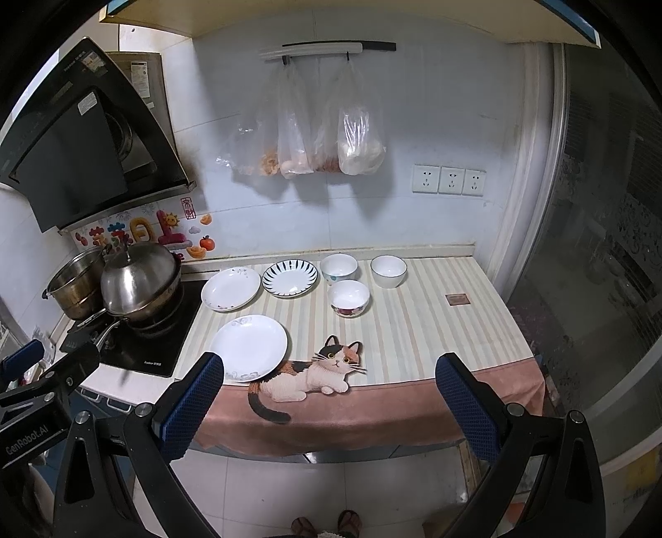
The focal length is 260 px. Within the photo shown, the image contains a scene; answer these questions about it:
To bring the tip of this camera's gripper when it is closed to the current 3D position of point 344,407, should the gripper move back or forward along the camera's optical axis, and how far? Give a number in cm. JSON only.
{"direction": "forward", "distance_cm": 38.2}

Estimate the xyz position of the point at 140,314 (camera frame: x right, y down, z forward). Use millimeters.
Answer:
(-541, 100, 578)

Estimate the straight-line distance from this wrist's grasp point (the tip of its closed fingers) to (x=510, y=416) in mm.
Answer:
91

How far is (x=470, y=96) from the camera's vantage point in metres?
0.525

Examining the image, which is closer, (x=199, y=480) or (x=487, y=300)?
(x=487, y=300)

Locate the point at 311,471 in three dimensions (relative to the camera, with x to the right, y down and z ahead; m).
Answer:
(-0.089, 0.917, 0.971)

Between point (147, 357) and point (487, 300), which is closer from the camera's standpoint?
point (147, 357)

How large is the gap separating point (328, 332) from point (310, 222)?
0.366 metres

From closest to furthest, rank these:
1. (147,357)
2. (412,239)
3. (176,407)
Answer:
1. (176,407)
2. (147,357)
3. (412,239)

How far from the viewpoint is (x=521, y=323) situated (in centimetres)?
77.1

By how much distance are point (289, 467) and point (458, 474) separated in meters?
0.840

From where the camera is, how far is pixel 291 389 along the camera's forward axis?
54.9cm

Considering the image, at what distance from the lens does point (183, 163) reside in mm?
652

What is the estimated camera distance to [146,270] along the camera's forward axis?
0.591 m

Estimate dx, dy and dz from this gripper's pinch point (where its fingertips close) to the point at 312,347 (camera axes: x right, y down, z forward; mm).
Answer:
(-47, 137, 513)

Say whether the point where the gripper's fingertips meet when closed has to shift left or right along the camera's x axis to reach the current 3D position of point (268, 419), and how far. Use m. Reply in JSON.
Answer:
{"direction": "left", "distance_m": 0.136}

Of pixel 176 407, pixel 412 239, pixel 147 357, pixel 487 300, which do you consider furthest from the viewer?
pixel 412 239

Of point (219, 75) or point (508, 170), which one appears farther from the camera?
point (508, 170)

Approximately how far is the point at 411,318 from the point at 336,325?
8.48 inches

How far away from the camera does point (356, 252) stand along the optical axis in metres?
0.893

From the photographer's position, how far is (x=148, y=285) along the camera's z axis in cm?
58.6

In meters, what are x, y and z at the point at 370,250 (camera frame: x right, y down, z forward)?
(0.140, -0.102, 0.892)

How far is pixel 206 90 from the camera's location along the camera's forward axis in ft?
1.666

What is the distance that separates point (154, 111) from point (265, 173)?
40.1 cm

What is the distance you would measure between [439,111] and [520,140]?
28.9 cm

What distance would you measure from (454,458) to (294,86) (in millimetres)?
1619

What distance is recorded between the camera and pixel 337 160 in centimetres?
62.8
